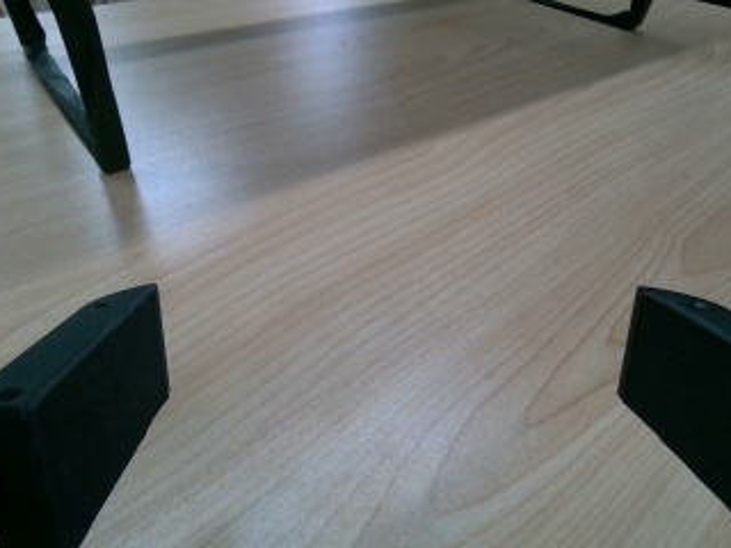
whether the point at 467,323 is farther from the viewer than the point at 686,87
Reply YES or NO.
Answer: NO.
Say the depth of the point at 126,311. [millimeters] No need to be exact.
Answer: About 79mm.
Could you check if the point at 252,384 is closer to the camera than 100mm? Reply YES or NO.
Answer: NO.
